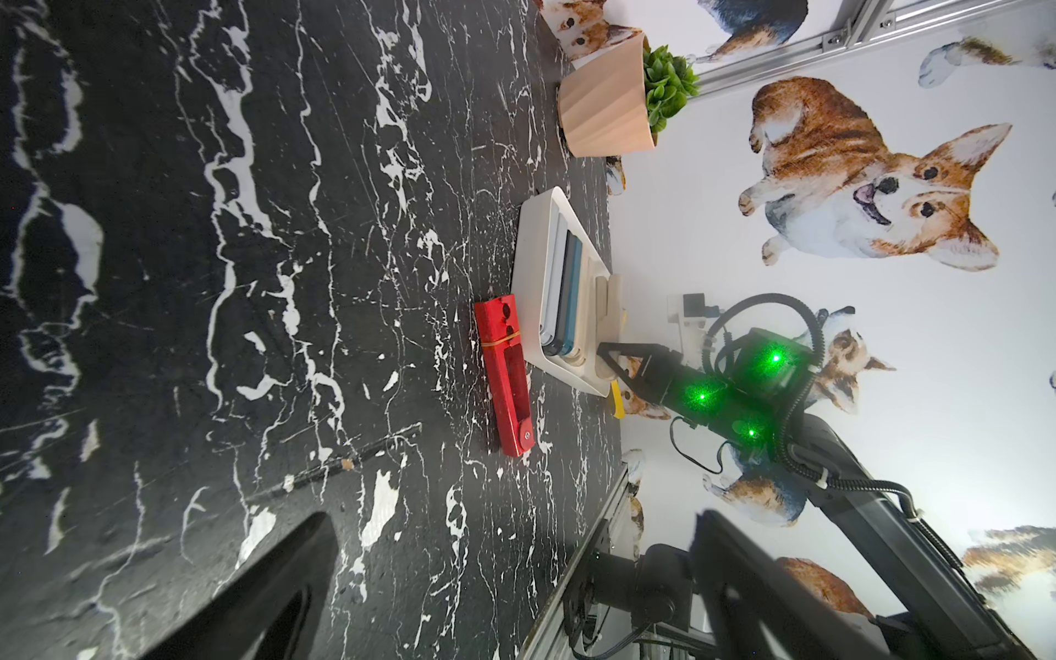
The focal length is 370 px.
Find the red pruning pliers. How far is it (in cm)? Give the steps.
Pixel: (506, 377)
Edges: (493, 298), (518, 456)
Size in pixels = sqrt((518 - 493)**2 + (456 - 298)**2) = 160 px
Actual size ~ 14.0 cm
Distance = focal length * actual size / size in pixels = 370 * 14.0 / 160 = 32.4 cm
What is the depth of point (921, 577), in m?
0.35
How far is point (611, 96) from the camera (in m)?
0.48
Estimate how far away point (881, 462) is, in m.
0.64
